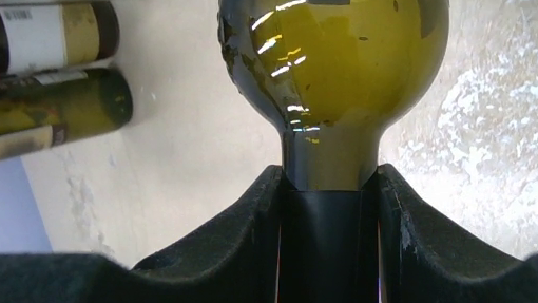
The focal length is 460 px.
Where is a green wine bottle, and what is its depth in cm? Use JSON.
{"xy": [333, 19], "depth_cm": 11.5}
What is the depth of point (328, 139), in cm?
12.3
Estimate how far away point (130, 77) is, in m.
0.493
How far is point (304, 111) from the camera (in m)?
0.122
